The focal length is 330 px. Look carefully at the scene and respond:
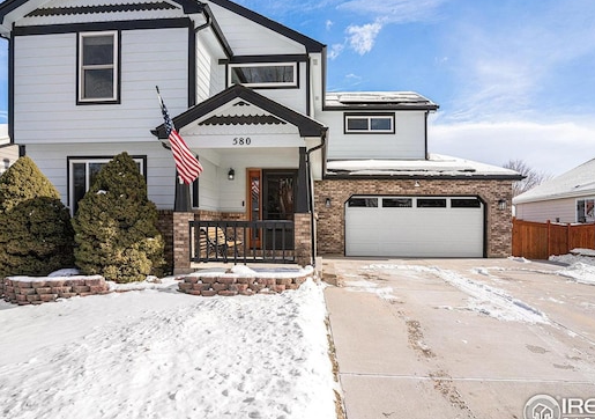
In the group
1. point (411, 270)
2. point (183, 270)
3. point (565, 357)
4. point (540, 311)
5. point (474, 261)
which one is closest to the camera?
point (565, 357)

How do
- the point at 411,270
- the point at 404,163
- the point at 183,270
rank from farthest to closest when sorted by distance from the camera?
1. the point at 404,163
2. the point at 411,270
3. the point at 183,270

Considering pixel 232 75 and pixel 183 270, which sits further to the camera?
pixel 232 75

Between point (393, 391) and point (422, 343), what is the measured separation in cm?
126

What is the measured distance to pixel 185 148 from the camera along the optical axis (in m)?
6.43

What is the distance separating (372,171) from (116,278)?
8818mm

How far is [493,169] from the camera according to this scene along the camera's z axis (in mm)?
12131

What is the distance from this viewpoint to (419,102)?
567 inches

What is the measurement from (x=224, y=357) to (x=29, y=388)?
1825 millimetres

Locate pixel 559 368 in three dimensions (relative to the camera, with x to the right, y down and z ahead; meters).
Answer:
(2.84, 1.72, 3.58)

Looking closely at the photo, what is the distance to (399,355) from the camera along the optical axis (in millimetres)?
3865

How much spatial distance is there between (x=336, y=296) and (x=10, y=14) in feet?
33.3

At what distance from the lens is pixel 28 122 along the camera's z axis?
813cm

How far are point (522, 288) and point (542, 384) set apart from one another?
14.9 feet

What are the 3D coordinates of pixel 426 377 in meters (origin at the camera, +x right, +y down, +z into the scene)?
(1.33, 1.72, 3.39)

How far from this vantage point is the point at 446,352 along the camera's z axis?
3.97m

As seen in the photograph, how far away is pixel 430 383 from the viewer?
3278 mm

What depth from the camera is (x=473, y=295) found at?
644 cm

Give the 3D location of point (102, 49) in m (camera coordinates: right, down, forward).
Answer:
(-4.88, -4.00, 8.13)

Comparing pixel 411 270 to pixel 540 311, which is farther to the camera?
pixel 411 270

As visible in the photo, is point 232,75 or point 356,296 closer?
point 356,296

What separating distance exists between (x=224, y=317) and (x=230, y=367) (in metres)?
1.52

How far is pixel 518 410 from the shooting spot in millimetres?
2893
